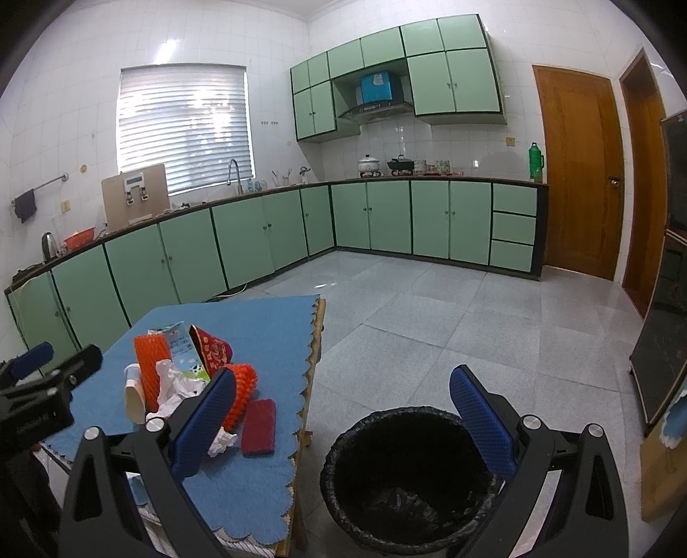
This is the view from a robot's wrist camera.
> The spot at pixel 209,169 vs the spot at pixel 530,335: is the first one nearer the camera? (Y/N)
N
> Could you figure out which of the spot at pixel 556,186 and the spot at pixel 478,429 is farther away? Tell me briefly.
The spot at pixel 556,186 is more distant.
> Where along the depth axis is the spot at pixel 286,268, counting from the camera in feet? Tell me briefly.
Around 8.2 ft.
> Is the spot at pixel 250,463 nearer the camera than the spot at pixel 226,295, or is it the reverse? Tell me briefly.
Pretty sure it's the spot at pixel 250,463.
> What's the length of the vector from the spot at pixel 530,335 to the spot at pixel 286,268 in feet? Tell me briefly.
About 7.0 ft, straight-line.
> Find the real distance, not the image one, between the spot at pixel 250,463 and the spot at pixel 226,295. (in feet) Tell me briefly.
Roughly 6.4 ft.
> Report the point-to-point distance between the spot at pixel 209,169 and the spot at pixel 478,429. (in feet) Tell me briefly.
Somewhere around 8.8 ft.
